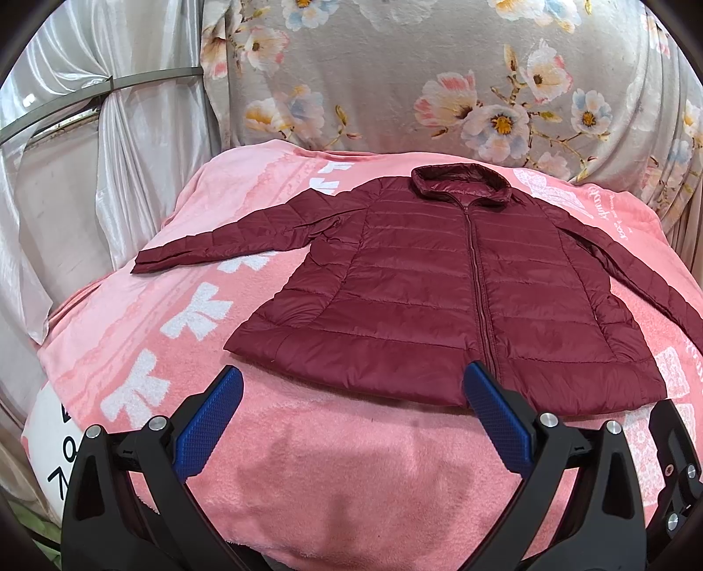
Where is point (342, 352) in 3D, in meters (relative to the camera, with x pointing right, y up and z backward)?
(-0.008, -0.059, -0.234)

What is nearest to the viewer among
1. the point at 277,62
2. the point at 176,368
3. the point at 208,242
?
the point at 176,368

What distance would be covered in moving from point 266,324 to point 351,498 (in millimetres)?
196

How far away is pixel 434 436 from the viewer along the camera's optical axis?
0.195 m

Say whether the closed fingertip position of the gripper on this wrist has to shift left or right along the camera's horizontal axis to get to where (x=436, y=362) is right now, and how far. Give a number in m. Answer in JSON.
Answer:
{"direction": "right", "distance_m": 0.072}

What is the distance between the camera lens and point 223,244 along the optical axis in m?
0.448

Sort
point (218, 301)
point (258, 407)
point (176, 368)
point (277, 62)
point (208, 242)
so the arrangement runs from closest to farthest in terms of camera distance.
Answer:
point (258, 407) < point (176, 368) < point (218, 301) < point (208, 242) < point (277, 62)

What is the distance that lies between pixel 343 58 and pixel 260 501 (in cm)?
87.3

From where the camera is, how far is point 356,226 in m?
0.451

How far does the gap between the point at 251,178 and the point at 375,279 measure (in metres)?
0.518

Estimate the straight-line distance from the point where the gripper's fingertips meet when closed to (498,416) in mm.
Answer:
76

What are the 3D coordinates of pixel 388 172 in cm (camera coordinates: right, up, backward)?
(9.8, 29.7, -66.3)

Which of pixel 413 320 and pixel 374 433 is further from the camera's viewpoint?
pixel 413 320

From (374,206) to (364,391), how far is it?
1.276 feet

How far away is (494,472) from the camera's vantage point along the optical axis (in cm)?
15.8

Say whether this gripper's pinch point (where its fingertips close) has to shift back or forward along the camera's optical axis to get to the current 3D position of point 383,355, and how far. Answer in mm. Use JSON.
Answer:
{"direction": "forward", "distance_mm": 96}

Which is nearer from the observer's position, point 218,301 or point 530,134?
point 218,301

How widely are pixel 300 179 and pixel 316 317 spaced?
524 millimetres

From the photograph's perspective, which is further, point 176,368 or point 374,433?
point 176,368

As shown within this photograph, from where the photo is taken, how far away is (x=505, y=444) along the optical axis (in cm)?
6.6

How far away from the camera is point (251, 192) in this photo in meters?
0.635

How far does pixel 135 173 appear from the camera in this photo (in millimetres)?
470

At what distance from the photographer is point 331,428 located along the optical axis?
0.691 feet

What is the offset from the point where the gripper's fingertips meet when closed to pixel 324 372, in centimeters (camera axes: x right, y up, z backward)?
(-2.3, -3.9, -9.1)

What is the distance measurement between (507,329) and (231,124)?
0.931 metres

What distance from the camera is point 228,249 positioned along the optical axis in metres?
0.433

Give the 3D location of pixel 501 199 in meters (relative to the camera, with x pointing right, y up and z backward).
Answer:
(0.303, 0.175, -0.466)
